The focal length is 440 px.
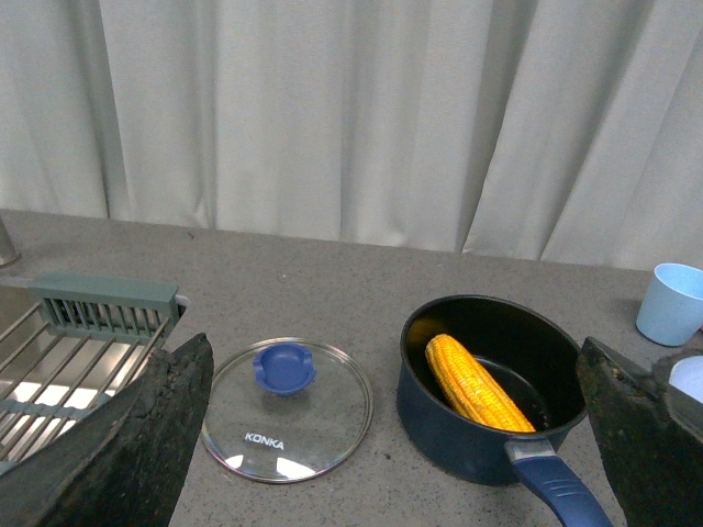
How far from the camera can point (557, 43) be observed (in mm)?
524

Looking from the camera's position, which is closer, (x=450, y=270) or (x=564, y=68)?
(x=564, y=68)

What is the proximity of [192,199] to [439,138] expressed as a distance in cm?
39.6

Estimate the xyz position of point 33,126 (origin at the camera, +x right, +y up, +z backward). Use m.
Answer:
(-0.474, 0.216, -0.649)

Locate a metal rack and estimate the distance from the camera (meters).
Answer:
(66, 351), 0.580 meters

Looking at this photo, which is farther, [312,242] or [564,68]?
[312,242]

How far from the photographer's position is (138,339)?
597mm

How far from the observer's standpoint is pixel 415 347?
44.6 centimetres

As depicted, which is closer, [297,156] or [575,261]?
[297,156]

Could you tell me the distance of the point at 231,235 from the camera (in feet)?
2.348

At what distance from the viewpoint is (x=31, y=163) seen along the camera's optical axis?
691 mm

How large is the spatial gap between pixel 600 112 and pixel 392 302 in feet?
1.224

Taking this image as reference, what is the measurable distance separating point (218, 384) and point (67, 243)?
1.331 ft

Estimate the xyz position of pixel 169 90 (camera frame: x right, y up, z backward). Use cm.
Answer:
(-25.1, 25.0, -60.3)

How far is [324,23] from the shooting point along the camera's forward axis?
1.758 ft

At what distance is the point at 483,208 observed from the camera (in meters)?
0.652

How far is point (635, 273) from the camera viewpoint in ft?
2.257

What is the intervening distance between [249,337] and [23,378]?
0.909 feet
